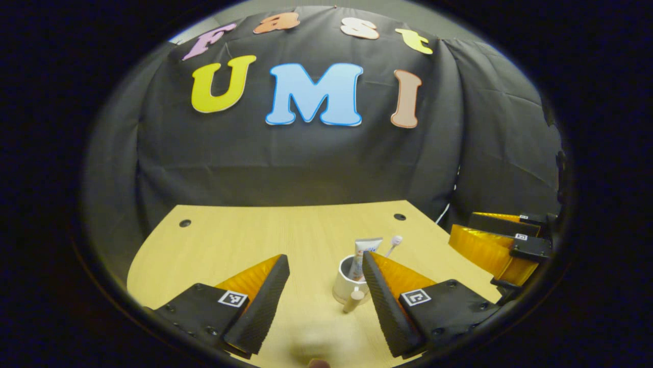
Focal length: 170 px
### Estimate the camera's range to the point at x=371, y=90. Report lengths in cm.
Roughly 55.9 centimeters from the viewpoint.

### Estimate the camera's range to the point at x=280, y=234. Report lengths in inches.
It's about 19.6 inches away.

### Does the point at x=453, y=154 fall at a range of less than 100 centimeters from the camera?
Yes.

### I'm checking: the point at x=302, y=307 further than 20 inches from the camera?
No.

